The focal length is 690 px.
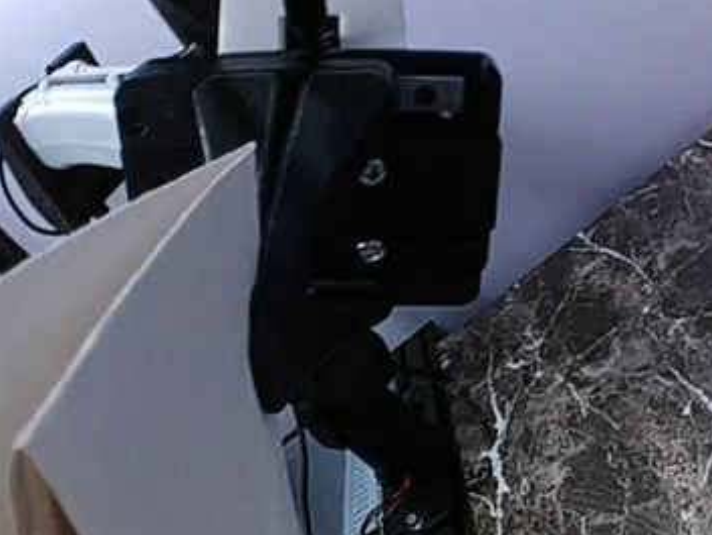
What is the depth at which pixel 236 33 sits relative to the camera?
0.603 ft

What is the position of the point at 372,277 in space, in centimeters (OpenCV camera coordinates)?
(0.4, 0.3, 17.3)

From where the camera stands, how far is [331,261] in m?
0.164

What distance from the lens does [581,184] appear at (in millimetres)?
702

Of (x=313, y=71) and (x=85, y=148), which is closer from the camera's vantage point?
(x=313, y=71)

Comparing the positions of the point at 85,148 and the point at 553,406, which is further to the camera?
the point at 553,406

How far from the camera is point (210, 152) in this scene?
0.143 metres

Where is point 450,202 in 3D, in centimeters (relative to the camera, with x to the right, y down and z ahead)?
(2.5, -1.8, 18.6)

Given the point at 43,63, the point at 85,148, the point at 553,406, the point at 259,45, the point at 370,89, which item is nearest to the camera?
the point at 370,89

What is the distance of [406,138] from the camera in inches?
7.37

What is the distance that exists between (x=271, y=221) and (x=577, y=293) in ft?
1.698

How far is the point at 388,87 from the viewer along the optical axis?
154mm

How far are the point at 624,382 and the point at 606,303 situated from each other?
10.7 centimetres

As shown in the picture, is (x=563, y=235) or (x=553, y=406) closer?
(x=553, y=406)

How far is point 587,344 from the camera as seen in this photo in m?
0.533

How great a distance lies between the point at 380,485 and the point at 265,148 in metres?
0.494

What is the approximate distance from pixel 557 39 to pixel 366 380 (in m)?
0.396

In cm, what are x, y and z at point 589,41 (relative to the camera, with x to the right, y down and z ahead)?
(23.3, -23.6, 65.7)

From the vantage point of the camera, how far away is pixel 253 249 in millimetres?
120

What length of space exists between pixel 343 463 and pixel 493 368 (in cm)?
18.4

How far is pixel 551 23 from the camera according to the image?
2.143 ft

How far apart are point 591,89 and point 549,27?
7.9 centimetres

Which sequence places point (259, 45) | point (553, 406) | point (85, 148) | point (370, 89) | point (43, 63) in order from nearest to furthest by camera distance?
point (370, 89) → point (259, 45) → point (85, 148) → point (553, 406) → point (43, 63)
